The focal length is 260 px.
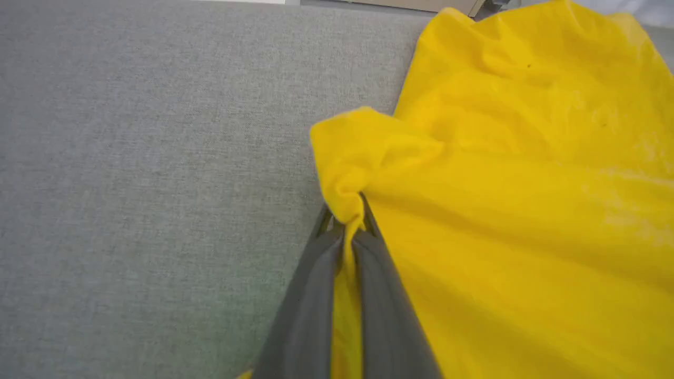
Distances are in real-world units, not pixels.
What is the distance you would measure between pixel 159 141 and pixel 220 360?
115 millimetres

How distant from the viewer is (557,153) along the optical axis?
15.7 cm

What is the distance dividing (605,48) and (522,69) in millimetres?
69

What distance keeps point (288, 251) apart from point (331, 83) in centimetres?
10.3

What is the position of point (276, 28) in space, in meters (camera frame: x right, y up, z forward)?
(-0.040, 0.104, 0.175)

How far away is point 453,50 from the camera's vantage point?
186mm

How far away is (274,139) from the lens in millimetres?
144

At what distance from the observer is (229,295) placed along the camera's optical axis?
0.118 meters

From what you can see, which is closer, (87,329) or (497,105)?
(87,329)

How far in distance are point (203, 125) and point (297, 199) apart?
6.9cm

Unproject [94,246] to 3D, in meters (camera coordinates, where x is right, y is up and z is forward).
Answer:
(-0.118, -0.033, 0.121)

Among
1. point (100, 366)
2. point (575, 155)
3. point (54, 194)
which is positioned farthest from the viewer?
point (575, 155)

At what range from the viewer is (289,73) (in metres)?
0.161

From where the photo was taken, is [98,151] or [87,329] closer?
[87,329]

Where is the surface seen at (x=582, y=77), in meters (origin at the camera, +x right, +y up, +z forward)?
(0.182, 0.075, 0.181)

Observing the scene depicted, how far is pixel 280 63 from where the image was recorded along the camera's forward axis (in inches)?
6.41

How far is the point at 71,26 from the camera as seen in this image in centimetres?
16.8

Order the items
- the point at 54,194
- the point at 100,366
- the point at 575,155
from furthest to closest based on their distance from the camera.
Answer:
the point at 575,155
the point at 54,194
the point at 100,366

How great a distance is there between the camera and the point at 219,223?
12.8 centimetres

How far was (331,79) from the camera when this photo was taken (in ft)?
0.528

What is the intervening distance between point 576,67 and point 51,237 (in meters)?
0.346

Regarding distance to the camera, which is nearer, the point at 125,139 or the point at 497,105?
the point at 125,139

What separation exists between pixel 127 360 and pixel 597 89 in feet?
1.066
